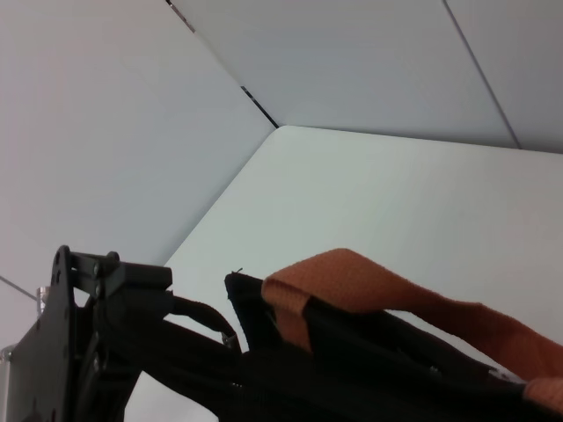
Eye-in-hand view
(1) If you measured straight from pixel (390, 173) to pixel (204, 287) with a ruler, what would you get? (Unit: cm) Tell me briefly.
Solution: Best guess: 26.6 cm.
(2) So how far away from us is pixel (390, 173) in this picture? (Unit: cm) Tell me briefly.
Solution: Roughly 57.7 cm from the viewpoint.
(3) Depth of pixel (261, 229) from the viewer? (Unit: cm) Tell me briefly.
Solution: Looks like 65.9 cm.
(4) Looking at this photo, is pixel (296, 194) farther from the camera than pixel (451, 209)?
Solution: yes
(5) From this vantage point, how far off is pixel (153, 38)? (Unit: cm) Tell me briefly.
Solution: Depth: 69.2 cm.
(6) Camera distance of pixel (130, 183)? (Unit: cm) Tell me briefly.
Solution: Depth: 71.7 cm.
(7) Depth to pixel (204, 287), please. (Unit: cm) Tell me briefly.
Solution: Looks like 66.0 cm.
